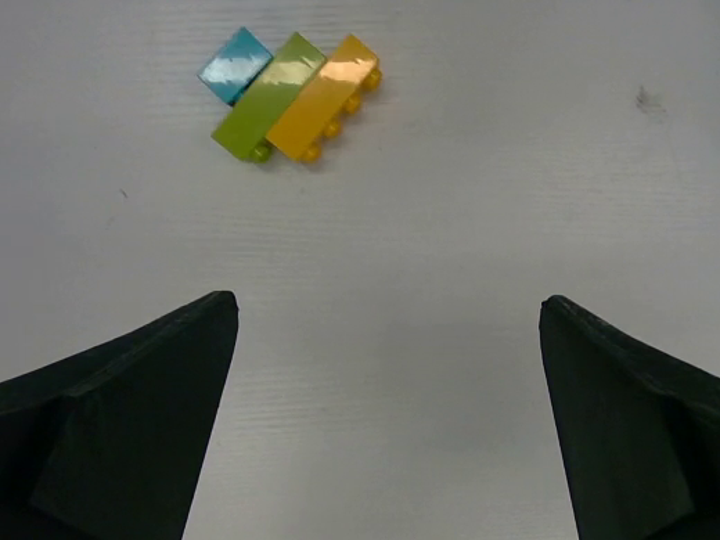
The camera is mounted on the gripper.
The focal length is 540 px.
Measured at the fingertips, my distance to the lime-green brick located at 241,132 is 0.14 meters.
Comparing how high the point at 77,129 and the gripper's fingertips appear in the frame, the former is higher.
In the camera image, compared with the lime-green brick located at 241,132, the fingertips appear lower.
